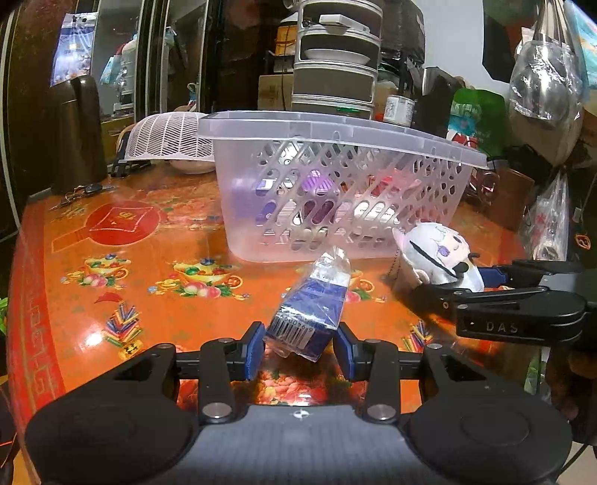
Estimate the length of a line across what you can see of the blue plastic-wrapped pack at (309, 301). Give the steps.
True size ≈ 3.1 cm
Endpoints: (290, 290), (340, 319)
Apparent size = √((340 - 290)² + (319 - 290)²) = 58 px
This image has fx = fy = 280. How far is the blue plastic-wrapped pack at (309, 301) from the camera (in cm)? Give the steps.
Distance from the camera = focal length × true size / apparent size = 280 × 3.1 / 58 = 15.0 cm
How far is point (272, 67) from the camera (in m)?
1.22
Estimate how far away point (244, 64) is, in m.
1.15
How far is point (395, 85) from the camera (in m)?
0.93
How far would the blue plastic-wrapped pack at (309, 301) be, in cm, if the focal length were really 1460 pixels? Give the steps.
Distance from the camera = focal length × true size / apparent size = 1460 × 3.1 / 58 = 78.0 cm
